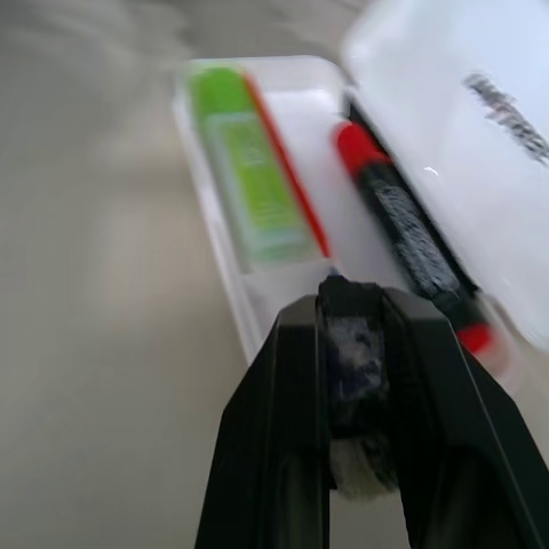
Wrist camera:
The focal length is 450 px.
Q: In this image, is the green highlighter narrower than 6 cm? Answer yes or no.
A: yes
